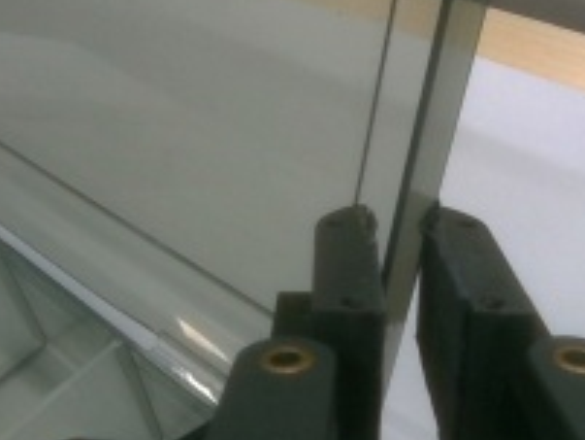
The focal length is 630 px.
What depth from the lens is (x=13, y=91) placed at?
0.546 ft

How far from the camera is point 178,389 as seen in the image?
0.11 meters

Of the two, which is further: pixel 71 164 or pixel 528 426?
pixel 71 164

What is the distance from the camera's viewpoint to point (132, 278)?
143mm

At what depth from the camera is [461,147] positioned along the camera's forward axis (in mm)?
242

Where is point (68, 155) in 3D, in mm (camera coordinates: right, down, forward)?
(-54, -16, 157)

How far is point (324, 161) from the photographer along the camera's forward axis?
0.320 feet

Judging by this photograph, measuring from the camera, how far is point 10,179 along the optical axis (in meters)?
0.18

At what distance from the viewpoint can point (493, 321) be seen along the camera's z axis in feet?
0.23

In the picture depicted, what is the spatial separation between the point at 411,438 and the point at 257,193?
0.278ft

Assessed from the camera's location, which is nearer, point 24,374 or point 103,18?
point 103,18

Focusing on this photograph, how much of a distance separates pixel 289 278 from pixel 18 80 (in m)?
0.10

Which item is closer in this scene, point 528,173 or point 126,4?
point 126,4

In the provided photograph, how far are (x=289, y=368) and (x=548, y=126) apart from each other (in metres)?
0.22

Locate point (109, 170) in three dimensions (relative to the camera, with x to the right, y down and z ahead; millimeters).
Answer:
(-41, -11, 146)

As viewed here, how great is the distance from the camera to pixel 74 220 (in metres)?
0.16

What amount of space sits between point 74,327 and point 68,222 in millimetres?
35
